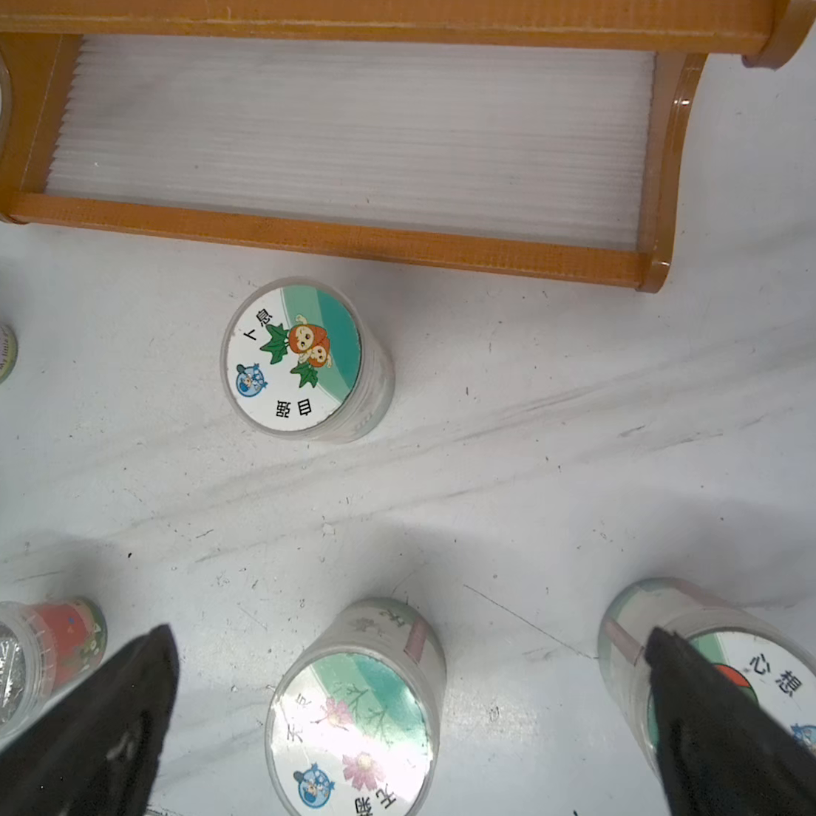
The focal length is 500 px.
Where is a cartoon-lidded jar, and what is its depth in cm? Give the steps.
Pixel: (306, 369)
Endpoints: (241, 415), (362, 323)
Apparent size = sqrt((362 - 241)**2 + (415 - 323)**2) = 152 px
Actual size ~ 8.0 cm
Depth = focal length * actual size / apparent size = 500 * 8.0 / 152 = 26.3 cm
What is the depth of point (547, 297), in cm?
33.7
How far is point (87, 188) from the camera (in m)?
0.407
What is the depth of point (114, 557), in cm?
35.7
